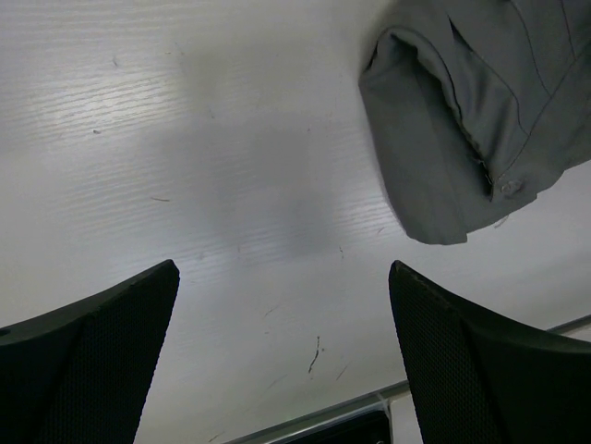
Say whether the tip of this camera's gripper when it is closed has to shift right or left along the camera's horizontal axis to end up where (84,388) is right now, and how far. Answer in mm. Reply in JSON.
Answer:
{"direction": "left", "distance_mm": 43}

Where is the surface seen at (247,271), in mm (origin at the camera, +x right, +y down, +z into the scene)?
(-38, 36, 287)

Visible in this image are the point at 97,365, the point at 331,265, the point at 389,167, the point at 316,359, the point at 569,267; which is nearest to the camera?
the point at 97,365

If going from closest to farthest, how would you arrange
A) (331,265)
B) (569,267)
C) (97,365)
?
1. (97,365)
2. (331,265)
3. (569,267)

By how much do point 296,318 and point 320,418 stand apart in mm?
122

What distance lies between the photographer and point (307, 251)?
0.966 ft

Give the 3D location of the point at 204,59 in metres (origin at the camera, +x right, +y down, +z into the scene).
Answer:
(-0.058, -0.106, 0.230)

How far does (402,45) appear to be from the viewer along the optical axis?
0.242m

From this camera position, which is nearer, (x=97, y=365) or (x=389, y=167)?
(x=97, y=365)

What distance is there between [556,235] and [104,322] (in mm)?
410

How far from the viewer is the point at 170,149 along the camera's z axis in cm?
24.3

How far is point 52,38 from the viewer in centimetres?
20.7

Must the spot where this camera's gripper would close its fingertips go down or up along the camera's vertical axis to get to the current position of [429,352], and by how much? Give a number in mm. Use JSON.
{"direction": "down", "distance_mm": 19}

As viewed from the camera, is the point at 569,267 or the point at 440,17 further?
the point at 569,267

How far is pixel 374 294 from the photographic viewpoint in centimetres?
32.7

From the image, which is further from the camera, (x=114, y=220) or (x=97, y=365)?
(x=114, y=220)

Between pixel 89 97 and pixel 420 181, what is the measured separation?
9.17 inches

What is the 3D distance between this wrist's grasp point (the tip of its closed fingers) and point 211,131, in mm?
135

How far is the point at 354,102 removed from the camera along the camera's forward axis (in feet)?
0.865

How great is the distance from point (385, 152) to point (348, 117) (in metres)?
0.039

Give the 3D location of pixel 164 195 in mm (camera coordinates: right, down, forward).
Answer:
(-91, -21, 252)

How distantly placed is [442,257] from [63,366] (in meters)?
0.316

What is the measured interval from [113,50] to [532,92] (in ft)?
0.939

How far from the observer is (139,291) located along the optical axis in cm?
11.2

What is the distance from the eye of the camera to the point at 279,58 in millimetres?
241

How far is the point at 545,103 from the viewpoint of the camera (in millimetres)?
271

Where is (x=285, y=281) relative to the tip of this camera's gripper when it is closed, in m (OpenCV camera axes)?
(-0.002, 0.029, 0.149)
